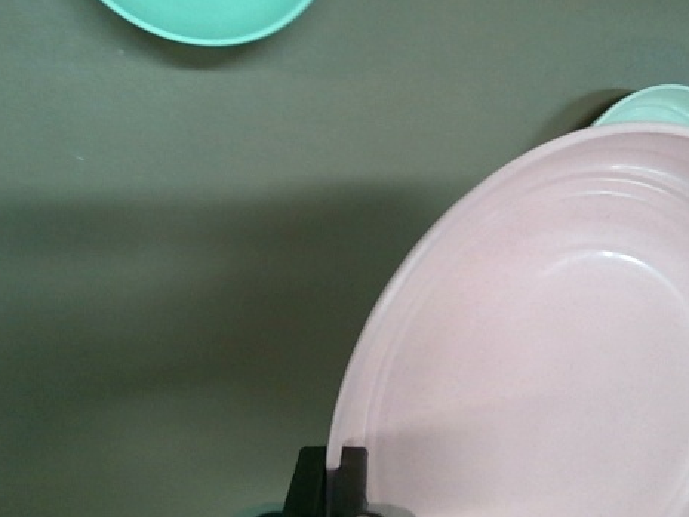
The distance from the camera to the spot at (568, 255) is 166 mm.
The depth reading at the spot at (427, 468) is 168 mm.
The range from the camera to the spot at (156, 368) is 355 mm.
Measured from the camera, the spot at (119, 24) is 310 mm away.
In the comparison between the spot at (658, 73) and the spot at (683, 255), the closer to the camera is the spot at (683, 255).
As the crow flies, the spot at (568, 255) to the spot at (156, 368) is 270 mm.
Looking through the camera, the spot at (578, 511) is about 186 mm away.
